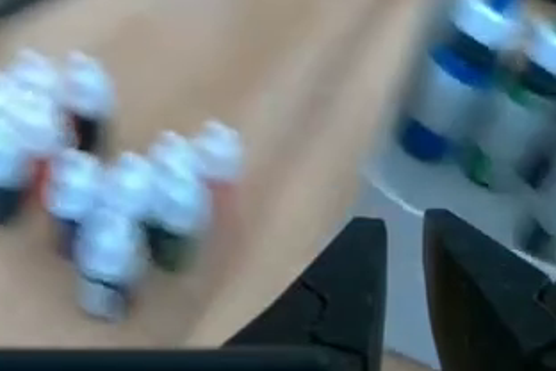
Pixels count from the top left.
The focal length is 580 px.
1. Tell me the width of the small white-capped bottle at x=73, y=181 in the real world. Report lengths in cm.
around 1.7 cm
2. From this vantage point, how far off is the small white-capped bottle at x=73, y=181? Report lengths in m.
around 0.204 m
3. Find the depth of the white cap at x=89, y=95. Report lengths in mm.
around 250 mm
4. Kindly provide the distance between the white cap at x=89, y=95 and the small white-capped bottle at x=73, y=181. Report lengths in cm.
around 5.9 cm
